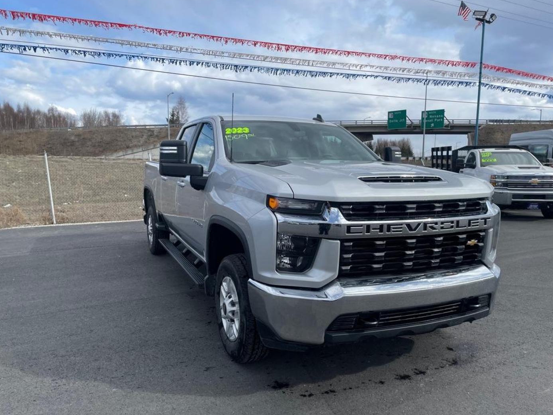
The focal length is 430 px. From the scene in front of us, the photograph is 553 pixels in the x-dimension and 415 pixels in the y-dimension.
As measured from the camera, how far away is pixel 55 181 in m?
18.3

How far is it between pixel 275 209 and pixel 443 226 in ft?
3.77

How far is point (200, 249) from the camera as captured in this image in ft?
14.0

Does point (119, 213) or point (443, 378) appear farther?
point (119, 213)

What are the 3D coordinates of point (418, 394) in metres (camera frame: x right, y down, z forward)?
(0.97, 1.27, 2.93)

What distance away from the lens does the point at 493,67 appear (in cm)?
1902

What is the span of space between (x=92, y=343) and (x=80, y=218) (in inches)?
321

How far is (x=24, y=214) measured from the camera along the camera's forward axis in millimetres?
11541

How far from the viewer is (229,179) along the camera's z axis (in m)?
3.49

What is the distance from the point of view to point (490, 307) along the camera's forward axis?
3157mm

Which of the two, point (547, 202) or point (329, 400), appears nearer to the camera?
point (329, 400)

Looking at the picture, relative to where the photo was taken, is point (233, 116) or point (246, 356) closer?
point (246, 356)

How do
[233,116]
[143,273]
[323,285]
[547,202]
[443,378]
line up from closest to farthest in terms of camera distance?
[323,285], [443,378], [233,116], [143,273], [547,202]

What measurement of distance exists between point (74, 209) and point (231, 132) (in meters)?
10.2

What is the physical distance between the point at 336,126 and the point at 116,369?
3459mm

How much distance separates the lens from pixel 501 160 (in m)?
12.6

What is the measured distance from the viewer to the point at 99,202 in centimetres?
1512

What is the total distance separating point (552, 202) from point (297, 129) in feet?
31.0

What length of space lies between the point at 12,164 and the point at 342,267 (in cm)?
2458

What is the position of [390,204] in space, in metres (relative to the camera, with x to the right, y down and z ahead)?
(0.73, -0.02, 2.75)

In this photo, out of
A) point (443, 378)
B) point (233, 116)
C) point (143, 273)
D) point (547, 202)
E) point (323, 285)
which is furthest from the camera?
point (547, 202)

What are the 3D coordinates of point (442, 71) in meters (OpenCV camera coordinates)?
(7.06, -5.78, 18.36)

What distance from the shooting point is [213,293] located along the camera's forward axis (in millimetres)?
3865
